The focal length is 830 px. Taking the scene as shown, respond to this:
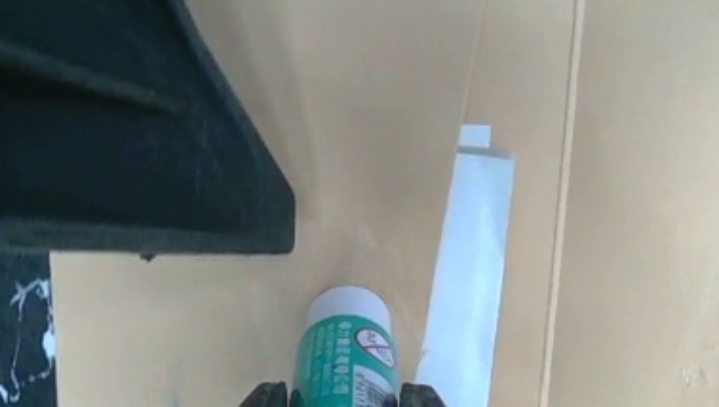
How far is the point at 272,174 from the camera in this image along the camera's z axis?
155mm

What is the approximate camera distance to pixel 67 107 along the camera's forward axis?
4.70 inches

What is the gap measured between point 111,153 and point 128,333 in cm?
6.9

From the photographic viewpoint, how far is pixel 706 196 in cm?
16.1

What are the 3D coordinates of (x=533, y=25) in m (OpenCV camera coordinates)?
(0.034, -0.034, 0.163)

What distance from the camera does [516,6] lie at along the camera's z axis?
6.43 inches

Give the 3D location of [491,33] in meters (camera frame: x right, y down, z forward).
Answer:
(0.026, -0.033, 0.164)

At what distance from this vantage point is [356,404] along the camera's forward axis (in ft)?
0.426

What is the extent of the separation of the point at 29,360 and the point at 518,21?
131mm

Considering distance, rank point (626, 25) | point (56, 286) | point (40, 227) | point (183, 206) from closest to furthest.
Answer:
point (40, 227) < point (183, 206) < point (626, 25) < point (56, 286)

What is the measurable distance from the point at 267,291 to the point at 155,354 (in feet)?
0.099

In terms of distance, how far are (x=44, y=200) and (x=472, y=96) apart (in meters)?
0.086

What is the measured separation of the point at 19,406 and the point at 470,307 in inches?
4.28

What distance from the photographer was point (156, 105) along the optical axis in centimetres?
13.1

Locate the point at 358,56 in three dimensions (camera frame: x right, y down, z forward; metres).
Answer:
(0.000, -0.029, 0.168)

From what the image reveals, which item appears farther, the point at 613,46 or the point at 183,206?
the point at 613,46

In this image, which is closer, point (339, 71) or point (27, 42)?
point (27, 42)

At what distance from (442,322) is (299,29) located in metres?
0.066

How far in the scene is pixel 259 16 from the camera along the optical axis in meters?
0.171

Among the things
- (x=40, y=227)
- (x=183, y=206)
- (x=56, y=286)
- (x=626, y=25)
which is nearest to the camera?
(x=40, y=227)

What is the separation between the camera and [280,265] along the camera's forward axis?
175 mm

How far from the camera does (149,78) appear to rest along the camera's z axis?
0.131 metres

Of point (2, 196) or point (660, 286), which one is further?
point (660, 286)
